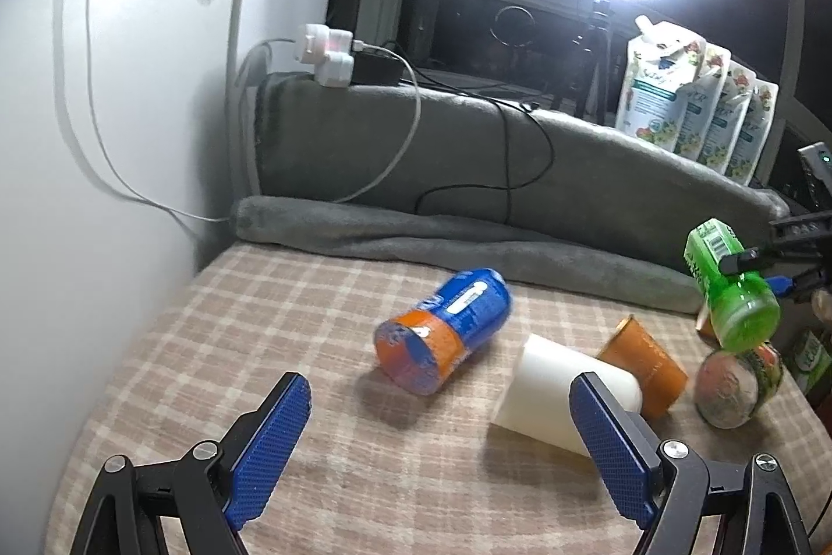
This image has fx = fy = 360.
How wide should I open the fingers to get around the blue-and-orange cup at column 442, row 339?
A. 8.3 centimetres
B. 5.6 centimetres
B
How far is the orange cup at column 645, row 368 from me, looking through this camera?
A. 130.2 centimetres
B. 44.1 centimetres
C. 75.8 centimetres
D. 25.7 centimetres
D
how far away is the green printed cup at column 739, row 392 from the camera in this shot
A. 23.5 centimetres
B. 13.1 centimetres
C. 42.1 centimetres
A
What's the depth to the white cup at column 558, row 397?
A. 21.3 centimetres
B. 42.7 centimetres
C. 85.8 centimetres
A
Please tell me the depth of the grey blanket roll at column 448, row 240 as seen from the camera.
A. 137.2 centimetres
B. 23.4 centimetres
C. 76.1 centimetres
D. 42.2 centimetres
D
